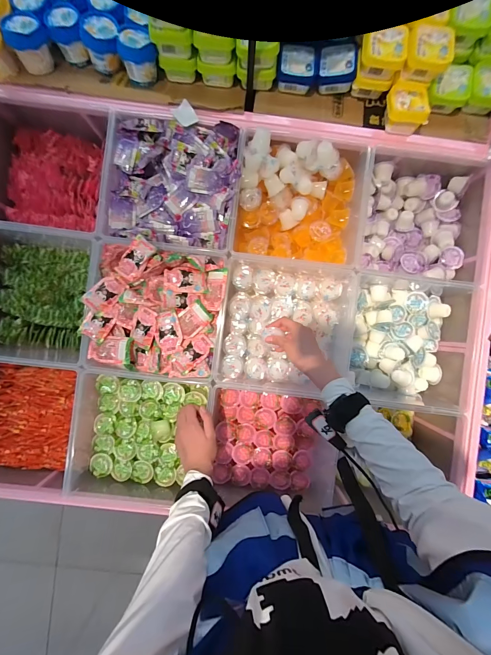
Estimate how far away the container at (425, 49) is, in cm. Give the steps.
Edge pixels: (427, 23), (427, 83)
True size ≈ 10.7 cm
Size in pixels = 83 − 23 = 60 px
Focal length ≈ 290 px
Distance = focal length × true size ÷ size in pixels = 290 × 10.7 ÷ 60 = 51.7 cm
